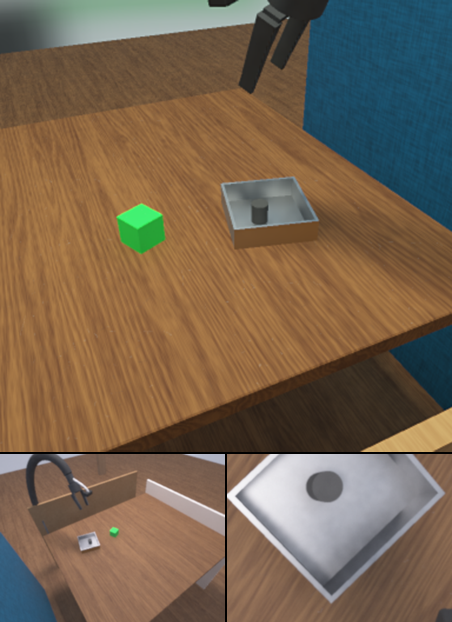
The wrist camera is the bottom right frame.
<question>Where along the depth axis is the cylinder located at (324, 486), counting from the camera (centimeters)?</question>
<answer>Approximately 34.4 centimeters</answer>
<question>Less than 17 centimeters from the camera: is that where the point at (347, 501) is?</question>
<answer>Nope</answer>
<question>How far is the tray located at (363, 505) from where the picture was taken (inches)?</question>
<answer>Approximately 15.5 inches</answer>
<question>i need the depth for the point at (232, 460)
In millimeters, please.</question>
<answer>Approximately 356 millimeters</answer>
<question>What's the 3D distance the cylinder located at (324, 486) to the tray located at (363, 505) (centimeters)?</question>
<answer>Approximately 6.5 centimeters</answer>
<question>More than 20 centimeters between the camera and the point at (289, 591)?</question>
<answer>Yep</answer>
